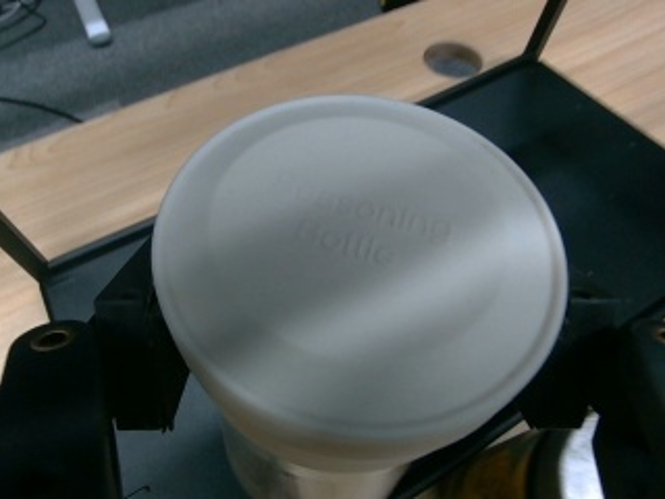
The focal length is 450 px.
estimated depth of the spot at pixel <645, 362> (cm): 7
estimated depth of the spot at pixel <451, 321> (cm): 7
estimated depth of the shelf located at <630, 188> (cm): 32
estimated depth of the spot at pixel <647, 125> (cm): 37
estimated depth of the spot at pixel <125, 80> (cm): 149
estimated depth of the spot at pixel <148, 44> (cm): 159
